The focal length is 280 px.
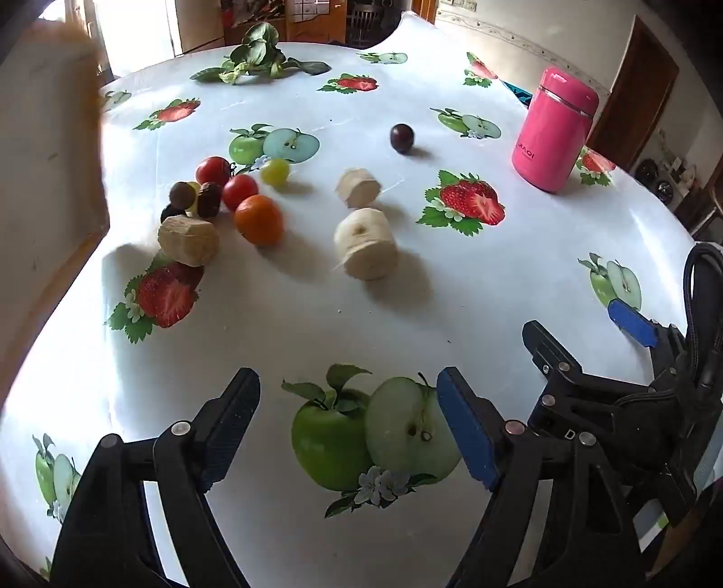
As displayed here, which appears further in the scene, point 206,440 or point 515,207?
point 515,207

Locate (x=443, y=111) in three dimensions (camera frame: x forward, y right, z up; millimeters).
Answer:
(271, 116, 227)

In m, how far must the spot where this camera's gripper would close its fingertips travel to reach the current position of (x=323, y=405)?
0.028

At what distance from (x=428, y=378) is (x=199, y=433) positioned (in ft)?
0.365

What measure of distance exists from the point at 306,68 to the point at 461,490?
57.2cm

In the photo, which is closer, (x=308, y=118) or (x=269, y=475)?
(x=269, y=475)

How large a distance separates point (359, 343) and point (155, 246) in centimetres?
21.9

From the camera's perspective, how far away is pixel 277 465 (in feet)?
0.414

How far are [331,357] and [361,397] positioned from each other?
1.16 inches

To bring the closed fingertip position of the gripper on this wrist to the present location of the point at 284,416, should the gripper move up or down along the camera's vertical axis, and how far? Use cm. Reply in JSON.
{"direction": "down", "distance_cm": 3.1}

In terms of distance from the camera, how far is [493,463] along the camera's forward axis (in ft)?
0.199

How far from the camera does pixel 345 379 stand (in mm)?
147

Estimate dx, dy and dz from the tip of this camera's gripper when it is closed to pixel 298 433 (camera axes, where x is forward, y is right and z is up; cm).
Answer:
(0.3, -2.6, -3.8)

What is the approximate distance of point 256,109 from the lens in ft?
1.020

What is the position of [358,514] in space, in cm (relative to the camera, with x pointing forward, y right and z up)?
(10.6, 0.5, -10.7)

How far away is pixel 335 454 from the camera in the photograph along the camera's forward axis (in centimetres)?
12.5

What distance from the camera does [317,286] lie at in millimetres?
182

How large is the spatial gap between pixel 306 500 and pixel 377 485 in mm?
38

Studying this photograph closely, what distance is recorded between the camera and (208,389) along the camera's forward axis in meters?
0.156

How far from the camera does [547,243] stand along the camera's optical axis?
0.530 feet

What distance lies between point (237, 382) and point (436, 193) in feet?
0.634

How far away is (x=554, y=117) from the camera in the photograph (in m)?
0.151

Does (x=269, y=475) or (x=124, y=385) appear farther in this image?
(x=124, y=385)

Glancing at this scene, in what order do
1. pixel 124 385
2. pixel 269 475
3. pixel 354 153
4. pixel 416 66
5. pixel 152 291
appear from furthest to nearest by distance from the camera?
pixel 416 66 → pixel 354 153 → pixel 152 291 → pixel 124 385 → pixel 269 475

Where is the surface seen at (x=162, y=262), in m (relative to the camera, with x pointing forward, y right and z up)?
(0.210, -0.167, 0.031)

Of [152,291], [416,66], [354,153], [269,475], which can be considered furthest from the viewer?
[416,66]

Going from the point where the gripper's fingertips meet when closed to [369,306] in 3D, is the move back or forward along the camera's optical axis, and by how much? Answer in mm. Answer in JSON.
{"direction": "forward", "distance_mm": 36}
